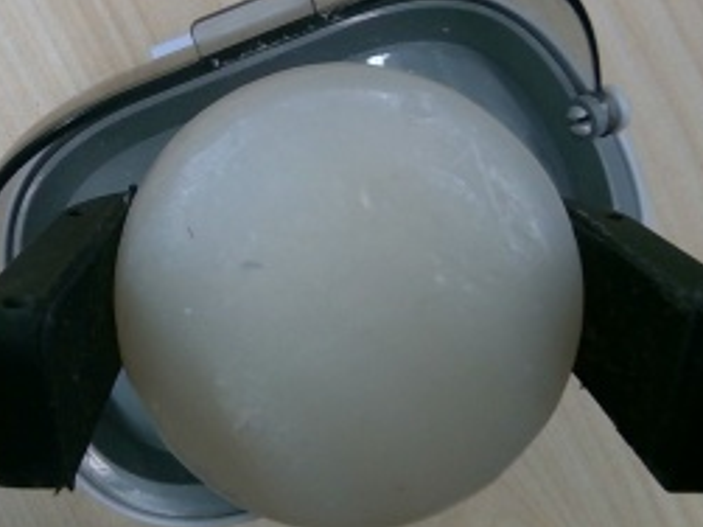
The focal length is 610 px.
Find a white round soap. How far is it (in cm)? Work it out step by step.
Location: (348, 273)
Opposite edges: (181, 132), (510, 461)
Size in pixels = √((510 - 181)² + (461 - 132)²) = 465 px
Actual size ≈ 6.1 cm
Depth = focal length · actual size / size in pixels = 610 · 6.1 / 465 = 8.0 cm
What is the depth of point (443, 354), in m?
0.08
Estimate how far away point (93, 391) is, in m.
0.08
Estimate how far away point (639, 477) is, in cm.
17.8
